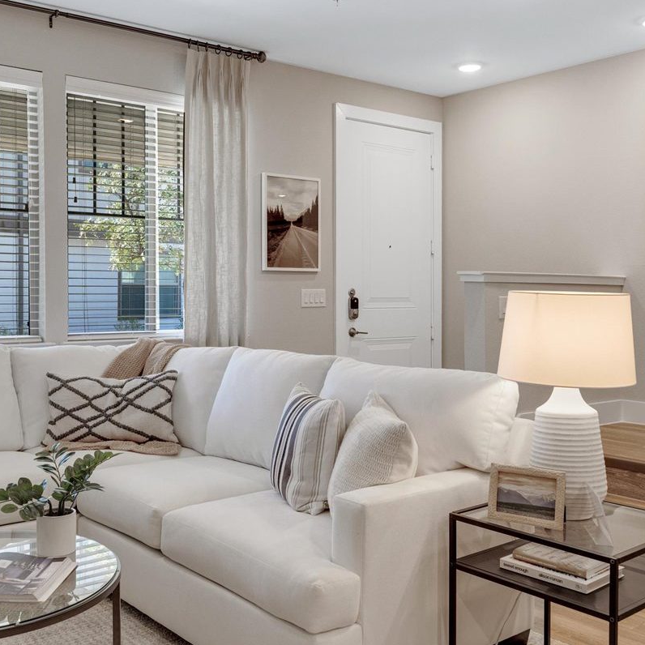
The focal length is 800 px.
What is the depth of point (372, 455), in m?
2.465
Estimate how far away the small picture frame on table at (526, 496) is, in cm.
228.7
